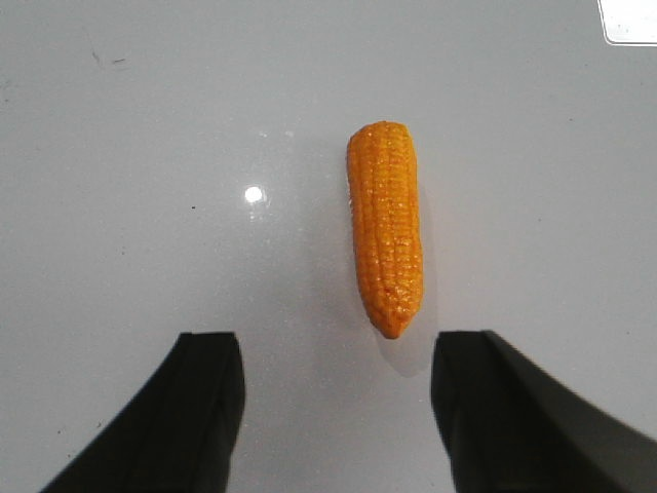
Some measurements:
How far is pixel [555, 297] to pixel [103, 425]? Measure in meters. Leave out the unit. 0.276
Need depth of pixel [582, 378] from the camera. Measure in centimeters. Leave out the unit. 28.5
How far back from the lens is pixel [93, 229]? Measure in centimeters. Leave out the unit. 34.8
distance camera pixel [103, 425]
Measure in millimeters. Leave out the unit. 293
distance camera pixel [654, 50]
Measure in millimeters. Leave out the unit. 382
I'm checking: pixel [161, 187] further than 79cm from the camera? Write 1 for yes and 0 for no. 0
